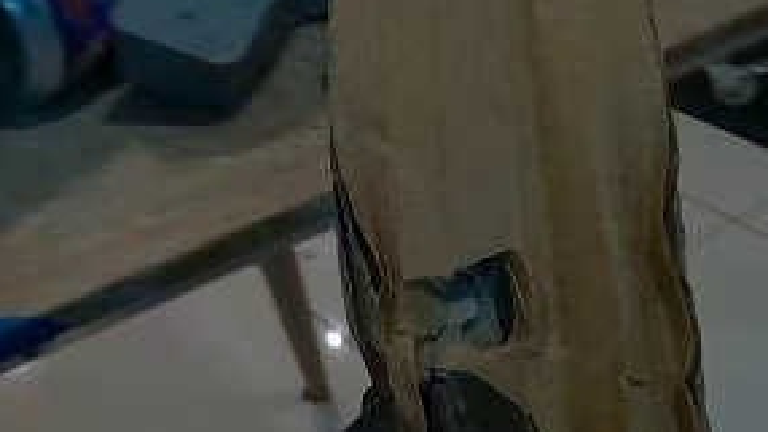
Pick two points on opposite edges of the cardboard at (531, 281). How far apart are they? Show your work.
Physical size ≈ 3.9 cm
Edge pixels: (350, 307), (680, 260)
Size in pixels = √((680 − 350)² + (307 − 260)²) = 333 px
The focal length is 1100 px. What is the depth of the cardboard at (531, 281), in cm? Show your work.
Distance = focal length × physical size / size in pixels = 1100 × 3.9 / 333 = 12.9 cm
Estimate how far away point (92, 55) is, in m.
0.369
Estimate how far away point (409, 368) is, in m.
0.124
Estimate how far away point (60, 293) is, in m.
0.294
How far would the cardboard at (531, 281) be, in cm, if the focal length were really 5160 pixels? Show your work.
Distance = focal length × physical size / size in pixels = 5160 × 3.9 / 333 = 60.4 cm
